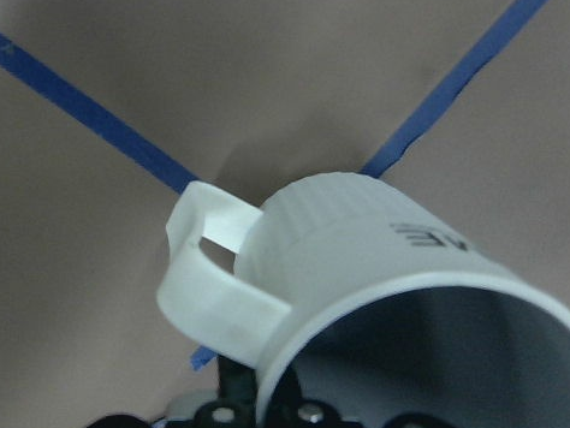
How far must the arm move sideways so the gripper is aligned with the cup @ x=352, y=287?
right 1.9 centimeters

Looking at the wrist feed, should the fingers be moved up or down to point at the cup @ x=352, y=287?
up

